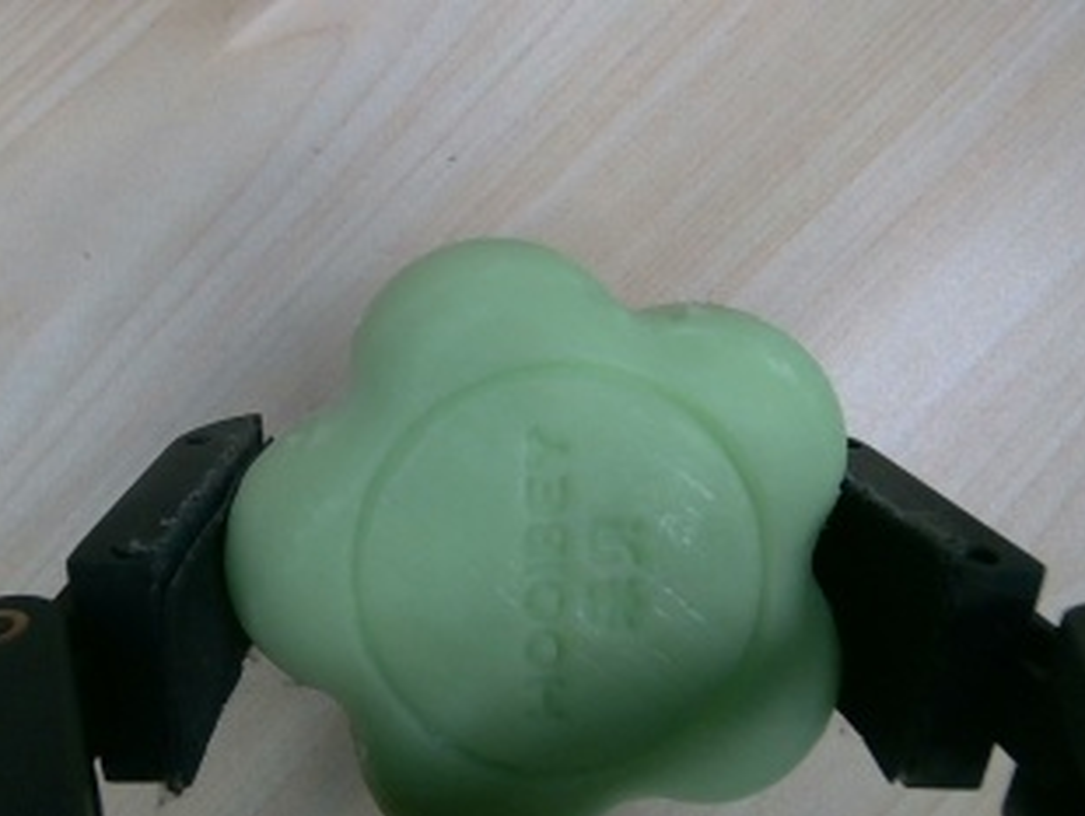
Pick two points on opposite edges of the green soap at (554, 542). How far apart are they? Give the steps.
True span ≈ 5.8 cm
Opposite edges: (229, 532), (809, 551)
Apparent span = √((809 − 229)² + (551 − 532)²) = 580 px
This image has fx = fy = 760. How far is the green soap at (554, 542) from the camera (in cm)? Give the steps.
Depth = focal length × true span ÷ apparent span = 760 × 5.8 ÷ 580 = 7.6 cm
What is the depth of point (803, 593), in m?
0.077
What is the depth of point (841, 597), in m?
0.081
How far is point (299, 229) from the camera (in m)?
0.141
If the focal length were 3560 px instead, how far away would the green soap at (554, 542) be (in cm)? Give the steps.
Depth = focal length × true span ÷ apparent span = 3560 × 5.8 ÷ 580 = 35.6 cm
